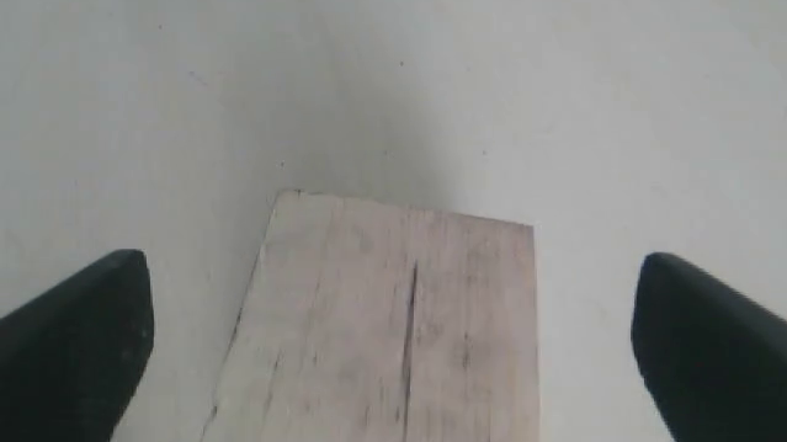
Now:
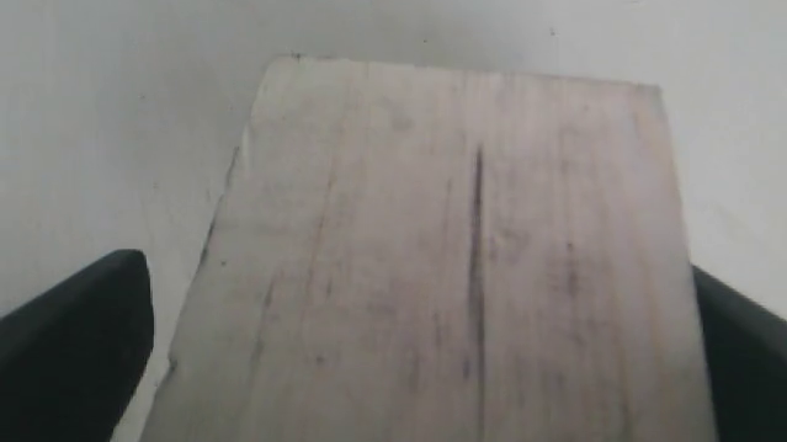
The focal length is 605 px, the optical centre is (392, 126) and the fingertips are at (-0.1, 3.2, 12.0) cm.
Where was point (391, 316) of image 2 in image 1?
[353, 379]
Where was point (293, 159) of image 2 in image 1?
[294, 268]
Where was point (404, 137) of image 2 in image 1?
[367, 255]
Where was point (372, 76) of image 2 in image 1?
[348, 210]
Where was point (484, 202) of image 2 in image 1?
[416, 303]
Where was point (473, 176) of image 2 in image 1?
[410, 285]
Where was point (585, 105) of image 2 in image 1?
[485, 237]
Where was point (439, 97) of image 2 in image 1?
[391, 227]
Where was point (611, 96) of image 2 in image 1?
[502, 231]
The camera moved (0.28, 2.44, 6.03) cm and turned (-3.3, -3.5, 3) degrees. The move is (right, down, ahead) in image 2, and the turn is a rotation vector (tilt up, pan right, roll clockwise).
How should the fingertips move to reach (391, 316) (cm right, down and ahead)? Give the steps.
Match in image 1: (353, 379)
Lens distortion: small
With the camera's turn undone = (353, 379) rotated by (3.3, 3.5, -3) degrees = (403, 339)
Parallax in y = 339 - 316 = 23 px
Pixels from centre = 339 - 126 = 213 px
Depth = (focal length * move down - pixels from centre * move ahead) / parallax = (605 * 2.44 - 213 * 6.03) / 23 = (1476.2 - 1284.39) / 23 = 191.81 / 23 = 8.3 cm
Right of the camera = (x - centre x) * depth / focal length = (391 - 392) * 8.3 / 605 = 0.0 cm
Down from the camera = (y - centre y) * depth / focal length = (316 - 126) * 8.3 / 605 = 2.6 cm
From the fingertips = (right, down, depth) - fingertips = (0.0, 2.6, 8.3) - (-0.1, 3.2, 12.0) = (0.1, -0.6, -3.7) cm
Between the fingers? maybe
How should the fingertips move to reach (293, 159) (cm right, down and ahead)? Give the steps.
Match in image 1: (294, 268)
Lens distortion: small
With the camera's turn undone = (294, 268) rotated by (3.3, 3.5, -3) degrees = (339, 235)
Parallax in y = 235 - 159 = 76 px
Pixels from centre = 235 - 126 = 109 px
Depth = (focal length * move down - pixels from centre * move ahead) / parallax = (605 * 2.44 - 109 * 6.03) / 76 = (1476.2 - 657.27) / 76 = 818.93 / 76 = 10.8 cm
Right of the camera = (x - centre x) * depth / focal length = (293 - 392) * 10.8 / 605 = -1.8 cm
Down from the camera = (y - centre y) * depth / focal length = (159 - 126) * 10.8 / 605 = 0.6 cm
From the fingertips = (right, down, depth) - fingertips = (-1.8, 0.6, 10.8) - (-0.1, 3.2, 12.0) = (-1.7, -2.6, -1.2) cm
Between the fingers? no
